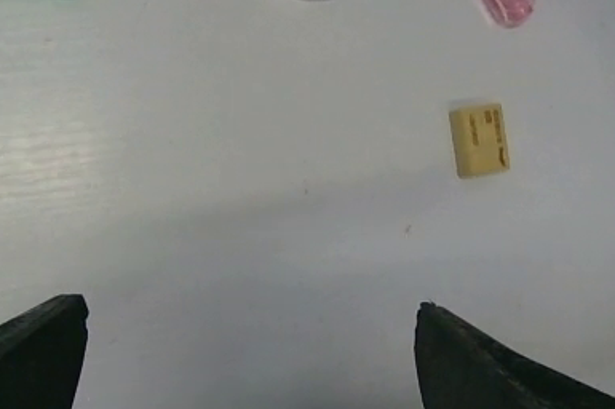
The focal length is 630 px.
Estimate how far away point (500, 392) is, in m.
0.09
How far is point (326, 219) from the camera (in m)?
0.29
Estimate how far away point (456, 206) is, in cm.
30.3
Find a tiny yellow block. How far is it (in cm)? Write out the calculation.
Location: (480, 128)
Opposite edges: (475, 107), (485, 174)
Size in pixels = √((485 - 475)² + (174 - 107)²) = 68 px
Real size ≈ 3.1 cm
Depth = focal length × real size / size in pixels = 630 × 3.1 / 68 = 28.7 cm
